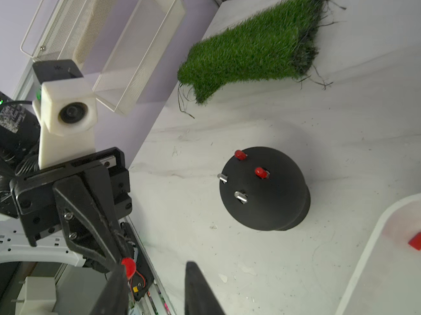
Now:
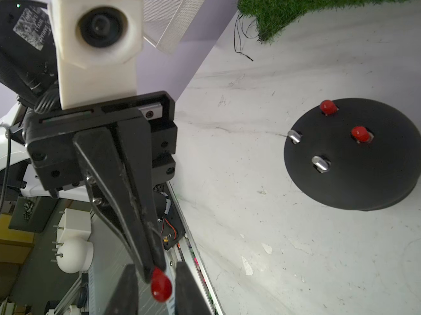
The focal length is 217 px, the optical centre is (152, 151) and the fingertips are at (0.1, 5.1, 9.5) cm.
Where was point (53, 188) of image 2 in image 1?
[33, 235]
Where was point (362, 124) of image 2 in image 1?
[260, 165]
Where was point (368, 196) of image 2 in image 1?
[277, 217]
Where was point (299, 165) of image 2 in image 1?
[230, 200]
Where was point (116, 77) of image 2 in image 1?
[80, 141]
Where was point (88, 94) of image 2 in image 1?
[60, 155]
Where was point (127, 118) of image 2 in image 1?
[91, 167]
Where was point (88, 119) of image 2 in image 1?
[62, 172]
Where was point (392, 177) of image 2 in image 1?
[288, 201]
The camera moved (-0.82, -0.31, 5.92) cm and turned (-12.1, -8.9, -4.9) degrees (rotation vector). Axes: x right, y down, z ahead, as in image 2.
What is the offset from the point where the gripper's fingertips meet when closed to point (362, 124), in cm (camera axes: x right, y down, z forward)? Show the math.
Same point in image 1: (260, 165)
Lens distortion: small
Without the rotation = (260, 165) rotated by (12.1, 8.9, 4.9) degrees = (307, 130)
Disparity in x = 307 − 362 = -55 px
Pixels from centre = 307 − 152 = 155 px
Depth = (focal length × move right − pixels from centre × move ahead) / disparity = (217 × (-0.82) − 155 × 5.92) / (-55) = (-177.94 − 917.6) / (-55) = -1095.54 / (-55) = 19.9 cm
Right of the camera ≈ 19.3 cm
Down from the camera ≈ -2.3 cm
Offset = (right, down, depth) − fingertips = (19.3, -2.3, 19.9) − (0.1, 5.1, 9.5) = (19.2, -7.4, 10.4) cm
Would closing now pinch that exact spot? no
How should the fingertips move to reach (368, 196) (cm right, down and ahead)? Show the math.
Same point in image 1: (277, 217)
Lens distortion: small
Without the rotation = (277, 217) rotated by (12.1, 8.9, 4.9) degrees = (314, 186)
Disparity in x = 314 − 368 = -54 px
Pixels from centre = 314 − 152 = 162 px
Depth = (focal length × move right − pixels from centre × move ahead) / disparity = (217 × (-0.82) − 162 × 5.92) / (-54) = (-177.94 − 959.04) / (-54) = -1136.98 / (-54) = 21.1 cm
Right of the camera ≈ 21.1 cm
Down from the camera ≈ 4.1 cm
Offset = (right, down, depth) − fingertips = (21.1, 4.1, 21.1) − (0.1, 5.1, 9.5) = (21.0, -1.0, 11.6) cm
Would closing now pinch that exact spot? no
